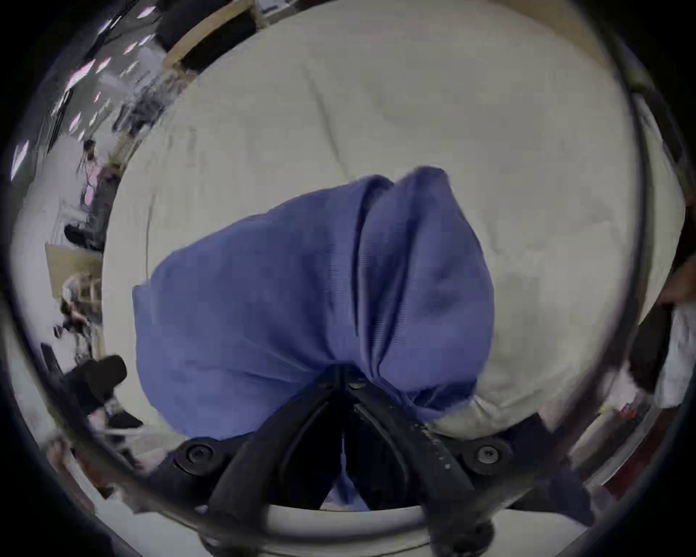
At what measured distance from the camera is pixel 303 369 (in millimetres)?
90

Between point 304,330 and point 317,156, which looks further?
point 317,156

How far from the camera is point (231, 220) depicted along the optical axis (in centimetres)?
13.3

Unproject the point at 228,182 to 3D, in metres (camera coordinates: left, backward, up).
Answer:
(0.101, -0.142, 0.081)

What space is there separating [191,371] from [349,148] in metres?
0.168

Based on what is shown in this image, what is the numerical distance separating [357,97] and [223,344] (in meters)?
0.184

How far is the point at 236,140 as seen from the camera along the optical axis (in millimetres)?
149

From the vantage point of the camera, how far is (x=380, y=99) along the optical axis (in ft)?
0.357

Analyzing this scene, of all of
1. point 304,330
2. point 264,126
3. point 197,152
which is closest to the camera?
point 304,330

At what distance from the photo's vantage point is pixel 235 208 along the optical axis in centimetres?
13.3

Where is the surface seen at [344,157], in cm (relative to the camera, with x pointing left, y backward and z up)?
(0.2, -11.1, 7.3)

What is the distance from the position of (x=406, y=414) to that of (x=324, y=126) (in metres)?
0.169

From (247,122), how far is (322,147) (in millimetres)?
113

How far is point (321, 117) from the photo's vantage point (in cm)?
12.0

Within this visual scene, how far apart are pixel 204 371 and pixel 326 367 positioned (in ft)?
0.239

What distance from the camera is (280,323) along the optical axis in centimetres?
8.7

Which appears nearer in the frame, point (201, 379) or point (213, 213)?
point (201, 379)

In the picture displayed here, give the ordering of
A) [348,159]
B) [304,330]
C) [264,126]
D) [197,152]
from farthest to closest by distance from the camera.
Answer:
1. [197,152]
2. [264,126]
3. [348,159]
4. [304,330]

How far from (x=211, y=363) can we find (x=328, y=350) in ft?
0.220

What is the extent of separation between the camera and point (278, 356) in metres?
0.089

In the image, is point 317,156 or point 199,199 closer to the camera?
point 317,156

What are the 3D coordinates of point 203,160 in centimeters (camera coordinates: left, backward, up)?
(16.1, -16.6, 13.1)

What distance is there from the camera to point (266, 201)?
12.4cm
